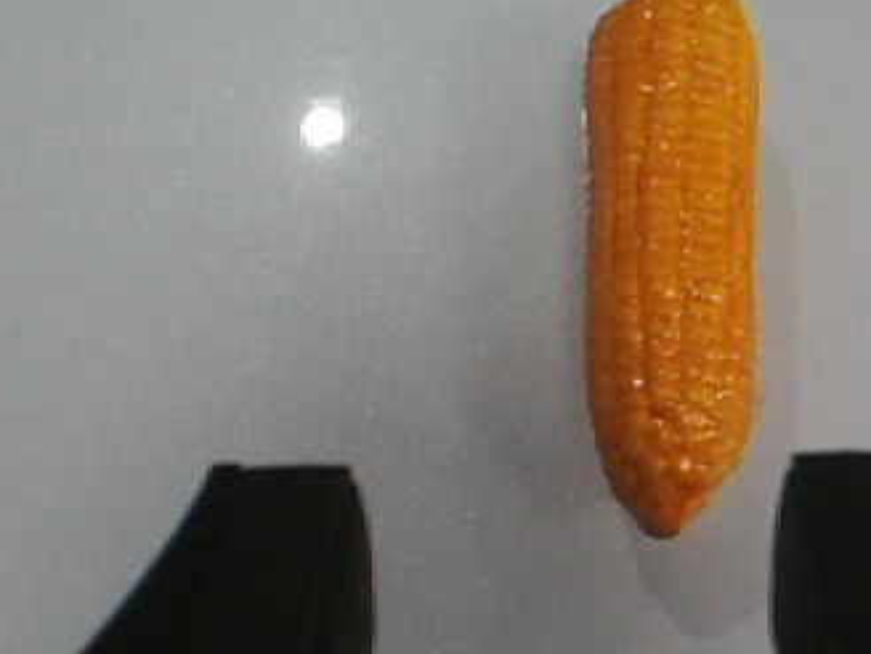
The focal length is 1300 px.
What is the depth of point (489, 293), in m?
0.338
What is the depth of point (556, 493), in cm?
31.4
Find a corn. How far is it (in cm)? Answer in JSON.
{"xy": [673, 59], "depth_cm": 31.4}
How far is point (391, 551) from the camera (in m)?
0.308
